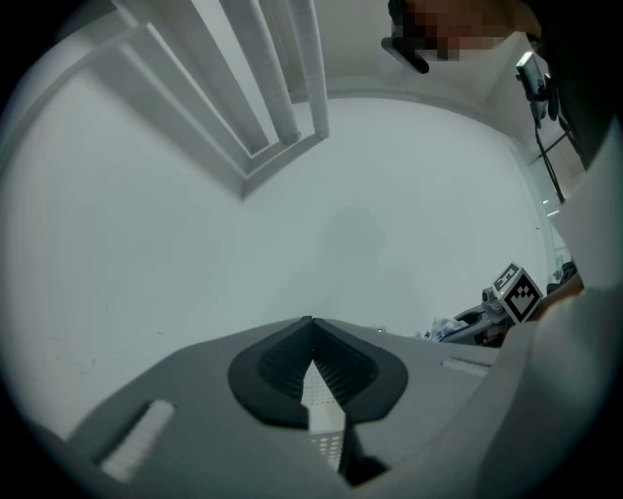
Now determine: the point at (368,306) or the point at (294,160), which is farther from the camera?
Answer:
the point at (294,160)
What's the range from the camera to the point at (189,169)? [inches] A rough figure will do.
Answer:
approximately 18 in
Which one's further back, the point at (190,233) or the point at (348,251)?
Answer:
the point at (348,251)
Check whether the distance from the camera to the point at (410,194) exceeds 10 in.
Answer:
yes
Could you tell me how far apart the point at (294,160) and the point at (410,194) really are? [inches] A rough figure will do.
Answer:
approximately 28 in
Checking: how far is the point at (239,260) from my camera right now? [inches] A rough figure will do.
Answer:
approximately 30 in
